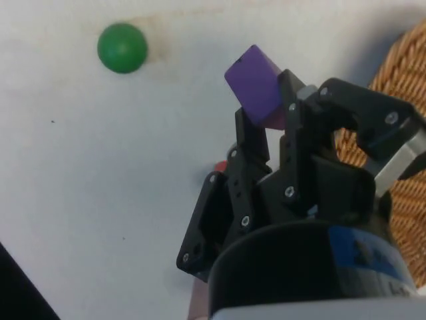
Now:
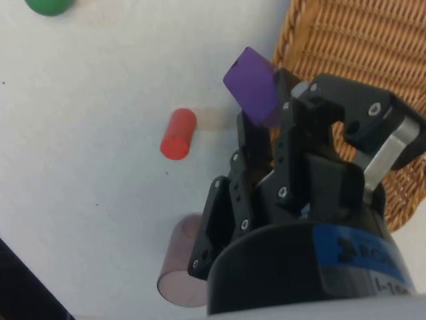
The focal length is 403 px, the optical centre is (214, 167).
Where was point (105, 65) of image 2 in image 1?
[161, 115]
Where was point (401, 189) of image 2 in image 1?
[424, 252]
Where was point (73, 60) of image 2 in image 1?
[130, 108]
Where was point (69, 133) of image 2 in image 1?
[110, 172]
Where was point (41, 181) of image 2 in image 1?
[71, 213]
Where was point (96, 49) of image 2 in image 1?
[156, 101]
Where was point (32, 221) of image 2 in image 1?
[53, 249]
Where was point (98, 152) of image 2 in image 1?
[136, 191]
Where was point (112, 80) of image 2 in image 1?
[165, 129]
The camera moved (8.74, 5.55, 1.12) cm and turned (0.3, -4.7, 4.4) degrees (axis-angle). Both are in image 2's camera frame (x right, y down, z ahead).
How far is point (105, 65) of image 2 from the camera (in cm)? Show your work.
Match in image 1: (161, 115)
Lens distortion: small
Without the rotation = (161, 115) rotated by (-0.3, 4.7, -4.4) degrees = (191, 120)
Shift in x = 191 - 105 = 86 px
Pixels from centre = 191 - 214 = -23 px
Depth = (focal length · move right - pixels from centre · move ahead) / shift = (403 · 8.74 - (-23) · 1.12) / 86 = (3522.22 - (-25.76)) / 86 = 3547.98 / 86 = 41.3 cm
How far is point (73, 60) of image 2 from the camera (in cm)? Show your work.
Match in image 1: (130, 108)
Lens distortion: small
Without the rotation = (130, 108) rotated by (-0.3, 4.7, -4.4) degrees = (160, 116)
Shift in x = 160 - 73 = 87 px
Pixels from centre = 160 - 214 = -54 px
Depth = (focal length · move right - pixels from centre · move ahead) / shift = (403 · 8.74 - (-54) · 1.12) / 87 = (3522.22 - (-60.48)) / 87 = 3582.7 / 87 = 41.2 cm
